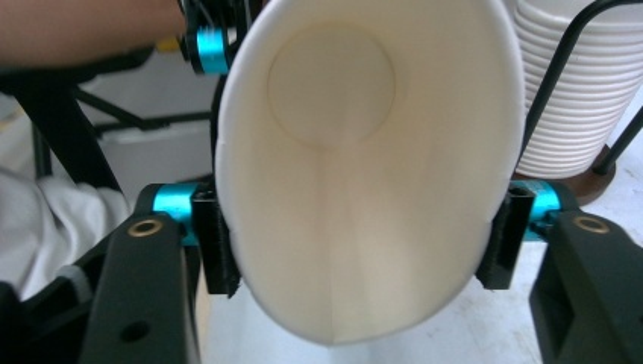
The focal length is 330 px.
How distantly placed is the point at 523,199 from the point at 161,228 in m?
0.085

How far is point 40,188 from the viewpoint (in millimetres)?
309

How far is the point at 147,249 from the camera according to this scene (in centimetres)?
6.5

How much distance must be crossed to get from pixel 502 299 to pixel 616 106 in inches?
4.96

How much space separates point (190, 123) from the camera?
4.718 ft

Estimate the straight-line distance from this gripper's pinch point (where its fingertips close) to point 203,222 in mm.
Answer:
49

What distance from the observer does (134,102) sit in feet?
5.050

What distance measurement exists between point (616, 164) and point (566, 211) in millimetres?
207

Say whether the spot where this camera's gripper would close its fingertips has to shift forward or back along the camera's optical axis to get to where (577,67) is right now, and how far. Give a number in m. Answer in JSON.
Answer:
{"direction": "forward", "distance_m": 0.057}

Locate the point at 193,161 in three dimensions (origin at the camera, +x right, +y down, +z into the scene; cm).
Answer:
(-49.5, -7.8, 127.7)

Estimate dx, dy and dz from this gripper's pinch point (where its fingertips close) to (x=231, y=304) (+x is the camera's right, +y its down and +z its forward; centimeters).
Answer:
(-6.2, 6.6, 8.2)

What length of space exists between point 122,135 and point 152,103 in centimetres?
19.6

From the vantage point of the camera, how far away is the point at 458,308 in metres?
0.178

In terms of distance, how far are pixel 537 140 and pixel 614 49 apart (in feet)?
0.198

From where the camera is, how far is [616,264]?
2.34 inches

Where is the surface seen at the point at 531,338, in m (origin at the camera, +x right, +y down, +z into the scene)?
(0.105, 0.079, 0.164)

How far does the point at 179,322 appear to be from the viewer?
1.98 inches

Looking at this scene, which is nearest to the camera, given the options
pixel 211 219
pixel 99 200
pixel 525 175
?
pixel 211 219

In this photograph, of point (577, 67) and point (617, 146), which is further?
point (617, 146)

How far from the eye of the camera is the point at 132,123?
1399 millimetres

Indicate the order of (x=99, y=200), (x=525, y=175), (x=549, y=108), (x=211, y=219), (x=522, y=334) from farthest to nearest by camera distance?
1. (x=99, y=200)
2. (x=525, y=175)
3. (x=549, y=108)
4. (x=522, y=334)
5. (x=211, y=219)

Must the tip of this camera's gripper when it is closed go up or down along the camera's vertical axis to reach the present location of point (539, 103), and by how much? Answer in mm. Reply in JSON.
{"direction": "up", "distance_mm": 49}

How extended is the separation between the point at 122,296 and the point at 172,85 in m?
1.781

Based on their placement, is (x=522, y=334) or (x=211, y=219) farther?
(x=522, y=334)

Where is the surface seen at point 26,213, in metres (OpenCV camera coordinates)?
(-0.250, 0.027, 0.278)

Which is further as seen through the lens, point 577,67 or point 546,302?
point 577,67

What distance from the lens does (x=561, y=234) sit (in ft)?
0.224
